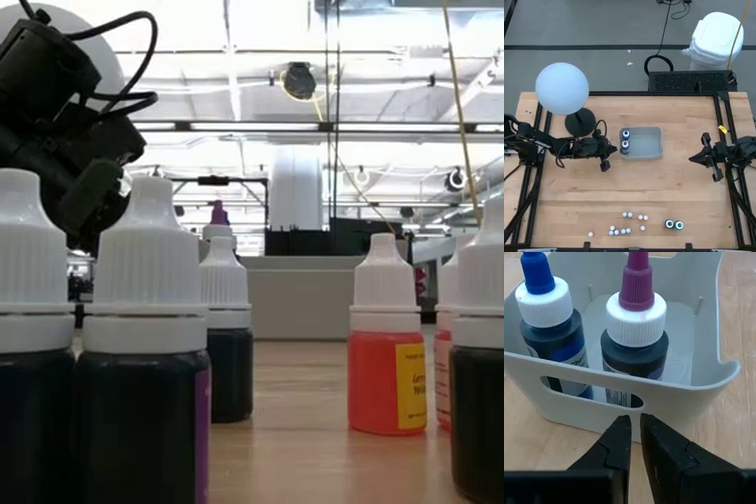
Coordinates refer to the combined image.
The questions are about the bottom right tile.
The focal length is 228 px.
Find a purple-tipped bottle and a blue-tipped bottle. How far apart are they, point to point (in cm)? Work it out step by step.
Purple-tipped bottle: at (636, 329), depth ≈ 9.9 cm
Blue-tipped bottle: at (549, 322), depth ≈ 11.4 cm
Offset in the image plane ≈ 4.3 cm
Depth offset = 11.4 − 9.9 = 1.5 cm
Total distance = √(offset in the image plane² + depth offset²) = √(4.3² + 1.5²) = 4.6 cm
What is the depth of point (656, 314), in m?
0.101
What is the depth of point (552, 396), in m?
0.139
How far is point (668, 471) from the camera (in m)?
0.068
